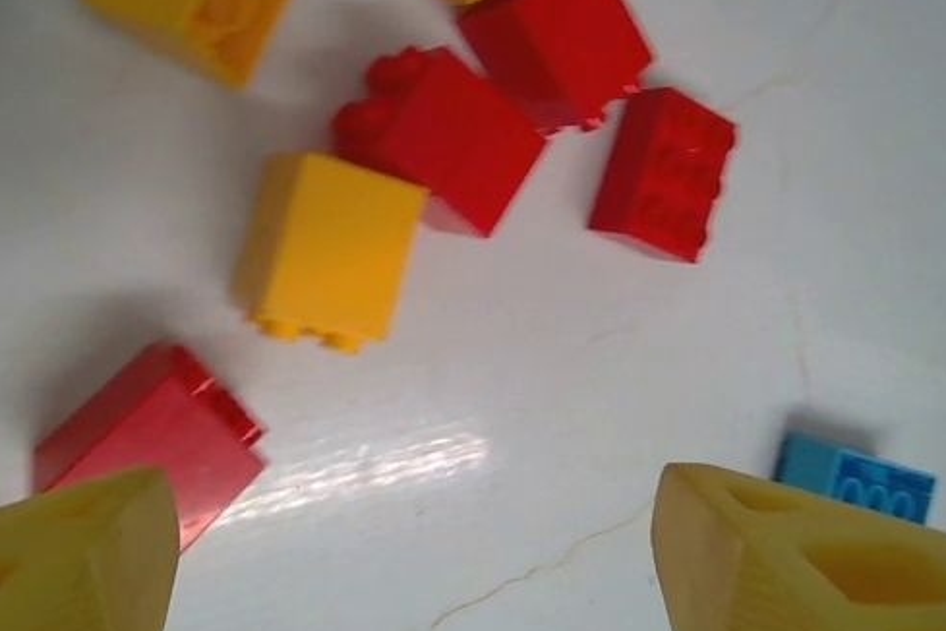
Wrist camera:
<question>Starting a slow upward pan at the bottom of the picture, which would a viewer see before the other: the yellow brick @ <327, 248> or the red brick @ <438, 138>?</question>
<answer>The yellow brick.</answer>
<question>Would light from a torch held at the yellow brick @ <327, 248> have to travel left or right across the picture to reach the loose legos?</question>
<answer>Right.</answer>
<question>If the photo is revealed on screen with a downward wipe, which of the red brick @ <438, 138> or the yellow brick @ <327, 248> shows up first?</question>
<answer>The red brick.</answer>
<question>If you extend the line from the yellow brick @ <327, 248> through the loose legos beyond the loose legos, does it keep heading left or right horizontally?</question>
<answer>Right.</answer>
